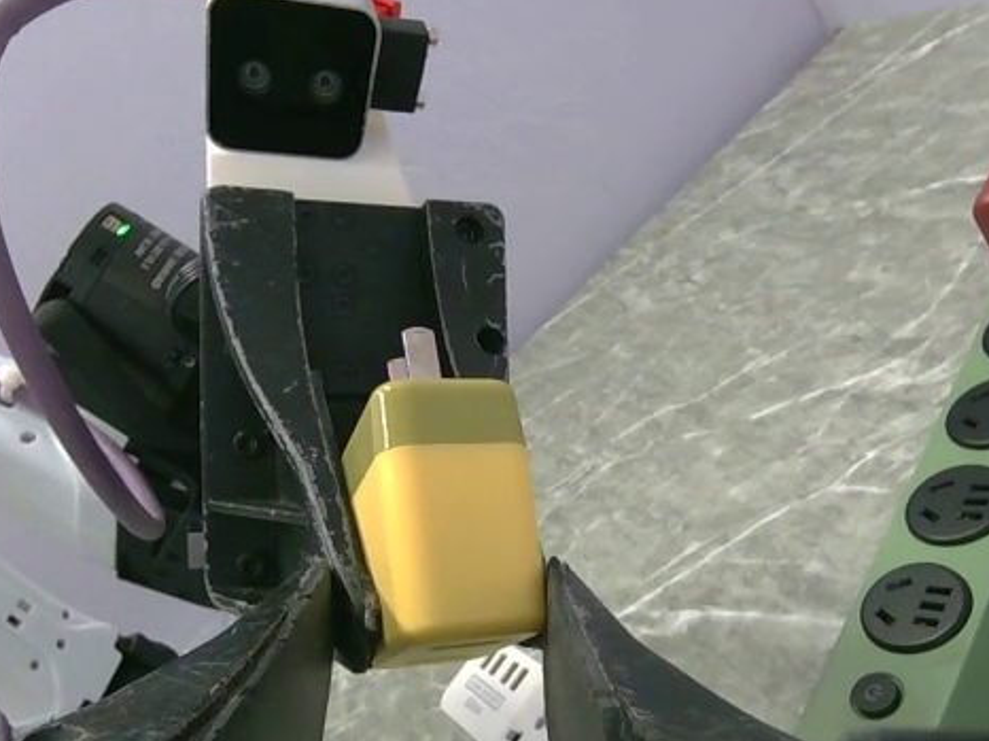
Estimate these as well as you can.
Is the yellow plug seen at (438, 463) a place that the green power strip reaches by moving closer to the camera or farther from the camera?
closer
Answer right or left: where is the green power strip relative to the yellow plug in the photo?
right
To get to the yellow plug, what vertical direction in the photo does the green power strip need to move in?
up
